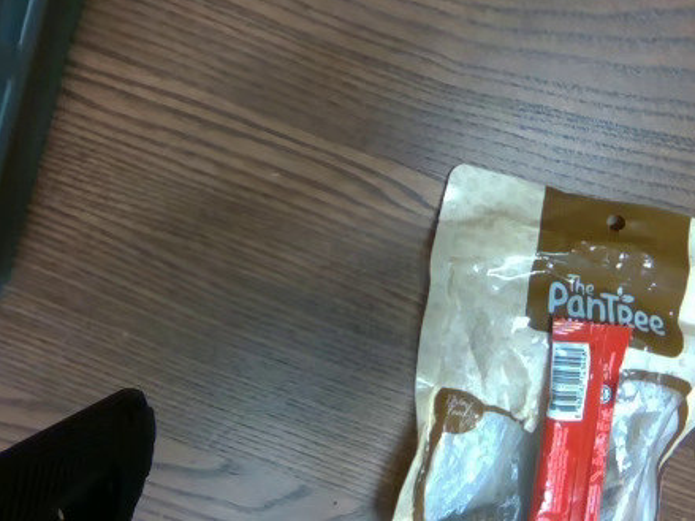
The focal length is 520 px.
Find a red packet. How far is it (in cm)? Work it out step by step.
Position in the image: (586, 344)
Endpoints: (546, 419), (609, 426)
Apparent size = √((609 − 546)² + (426 − 419)²) = 63 px
Actual size ≈ 2.7 cm
Depth = focal length × actual size ÷ apparent size = 520 × 2.7 ÷ 63 = 22.3 cm
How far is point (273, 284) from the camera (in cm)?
23.7
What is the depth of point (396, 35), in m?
0.225
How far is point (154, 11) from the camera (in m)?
0.221
